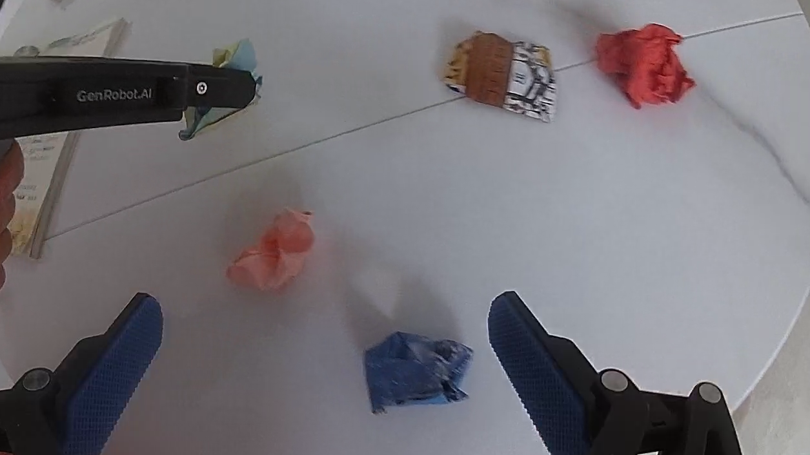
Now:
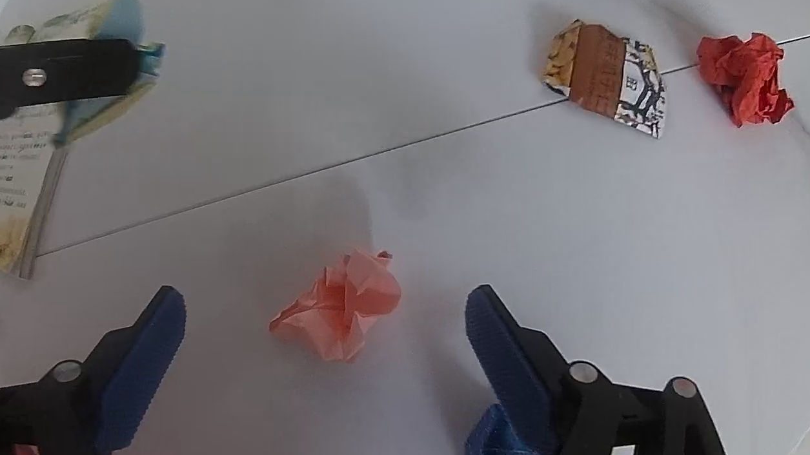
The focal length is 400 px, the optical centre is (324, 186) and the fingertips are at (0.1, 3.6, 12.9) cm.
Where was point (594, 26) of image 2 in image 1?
[488, 34]
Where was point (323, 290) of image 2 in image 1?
[264, 243]
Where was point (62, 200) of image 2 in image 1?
[67, 192]
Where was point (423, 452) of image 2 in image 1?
[335, 361]
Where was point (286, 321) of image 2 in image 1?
[236, 265]
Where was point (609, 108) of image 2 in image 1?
[498, 100]
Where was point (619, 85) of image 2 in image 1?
[506, 80]
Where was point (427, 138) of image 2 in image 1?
[346, 132]
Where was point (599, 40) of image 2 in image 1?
[491, 46]
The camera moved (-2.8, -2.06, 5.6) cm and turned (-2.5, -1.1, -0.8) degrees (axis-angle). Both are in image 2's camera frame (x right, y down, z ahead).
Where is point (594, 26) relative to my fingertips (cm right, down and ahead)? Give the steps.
In image 1: (488, 34)
Lens distortion: too large to triangulate
Depth ≈ 14.4 cm
Right of the camera ≈ 12.7 cm
Down from the camera ≈ -7.5 cm
Offset = (right, down, depth) − fingertips = (12.7, -7.5, 14.4) − (0.1, 3.6, 12.9) = (12.6, -11.1, 1.5) cm
If I closed now, would that point be between the fingertips? no
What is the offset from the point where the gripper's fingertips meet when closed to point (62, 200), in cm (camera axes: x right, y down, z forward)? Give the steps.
In image 1: (67, 192)
Lens distortion: too large to triangulate
Depth ≈ 23.6 cm
Right of the camera ≈ -18.4 cm
Down from the camera ≈ 1.0 cm
Offset = (right, down, depth) − fingertips = (-18.4, 1.0, 23.6) − (0.1, 3.6, 12.9) = (-18.5, -2.6, 10.7) cm
If I closed now, would that point be between the fingertips? no
